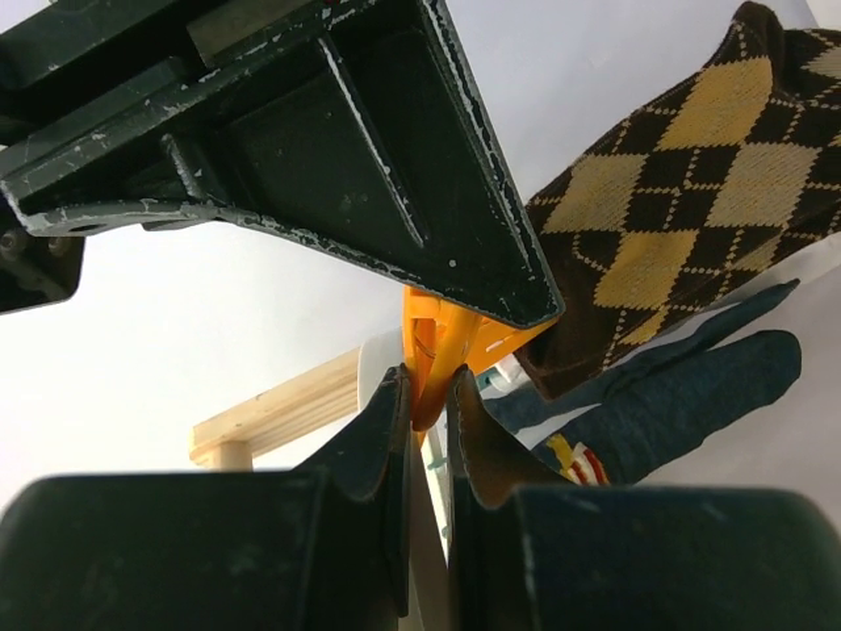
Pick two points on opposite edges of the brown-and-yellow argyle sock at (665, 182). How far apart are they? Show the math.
Actual size ≈ 8.3 cm
Edges: (614, 127), (752, 278)
Size in the image = √((752 − 614)² + (278 − 127)²) = 205 px
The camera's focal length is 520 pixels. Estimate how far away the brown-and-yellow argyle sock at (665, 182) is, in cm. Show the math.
Distance from the camera = focal length × actual size ÷ size in the image = 520 × 8.3 ÷ 205 = 21.1 cm
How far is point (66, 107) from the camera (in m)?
0.10
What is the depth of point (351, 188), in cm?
11.3
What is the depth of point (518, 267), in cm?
11.6
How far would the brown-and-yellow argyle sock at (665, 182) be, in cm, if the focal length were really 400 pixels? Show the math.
Distance from the camera = focal length × actual size ÷ size in the image = 400 × 8.3 ÷ 205 = 16.2 cm
